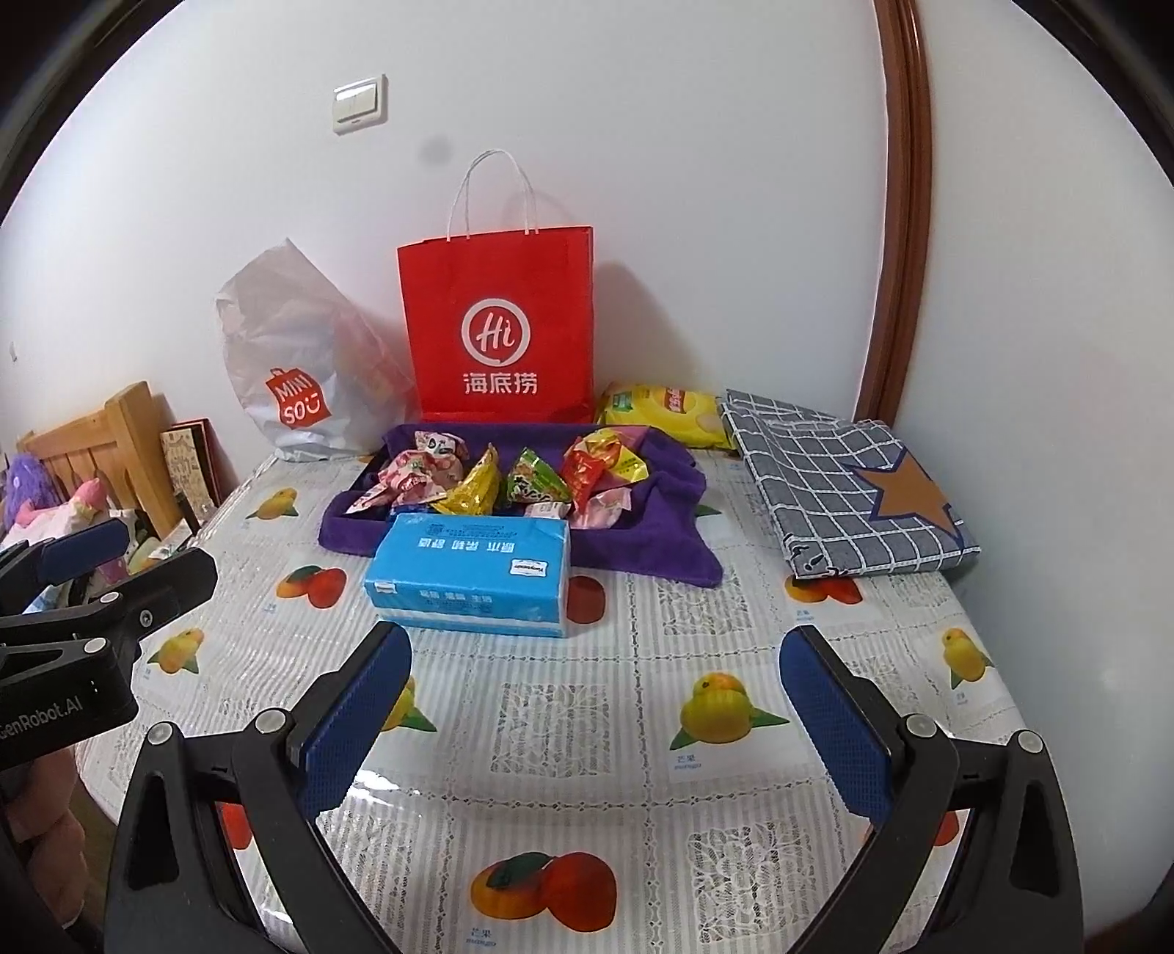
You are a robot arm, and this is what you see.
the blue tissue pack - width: 9.2 cm
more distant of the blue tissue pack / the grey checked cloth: the grey checked cloth
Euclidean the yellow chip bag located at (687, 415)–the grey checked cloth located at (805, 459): 16.4 cm
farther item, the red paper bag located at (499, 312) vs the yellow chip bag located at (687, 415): the yellow chip bag
